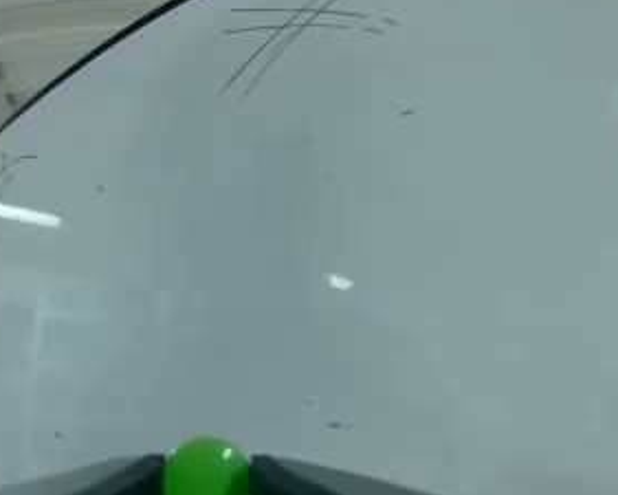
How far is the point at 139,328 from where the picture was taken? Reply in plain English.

Depth: 7.3 inches.

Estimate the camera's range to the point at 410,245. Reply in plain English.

It's roughly 6.6 inches from the lens.

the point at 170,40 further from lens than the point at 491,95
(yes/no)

Yes.

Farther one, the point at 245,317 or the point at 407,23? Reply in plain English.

The point at 407,23.

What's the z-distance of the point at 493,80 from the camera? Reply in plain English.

It's roughly 7.6 inches from the lens.

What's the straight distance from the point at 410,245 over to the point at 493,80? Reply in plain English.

approx 4.8 inches

